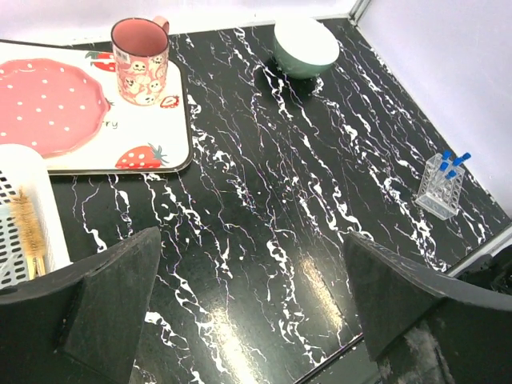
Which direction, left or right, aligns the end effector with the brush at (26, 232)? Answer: left
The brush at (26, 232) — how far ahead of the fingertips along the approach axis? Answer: ~0.134 m
